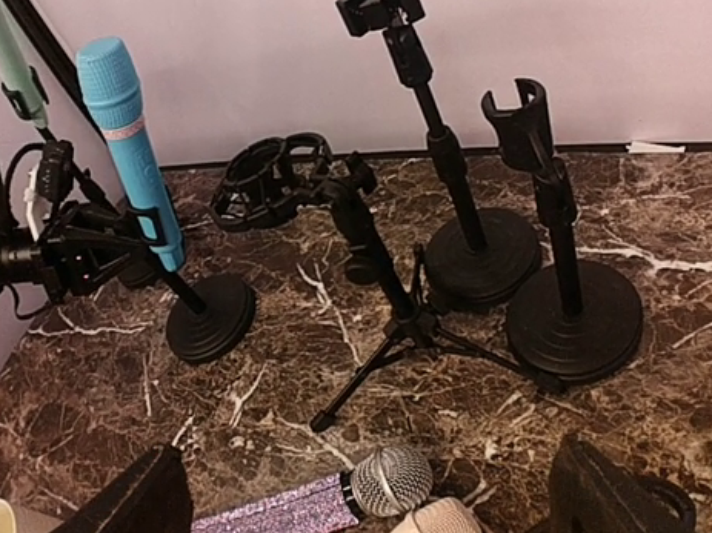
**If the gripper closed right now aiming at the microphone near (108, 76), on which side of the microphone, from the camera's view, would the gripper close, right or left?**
right

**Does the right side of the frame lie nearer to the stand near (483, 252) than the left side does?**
yes

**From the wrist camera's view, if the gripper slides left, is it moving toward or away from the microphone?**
toward

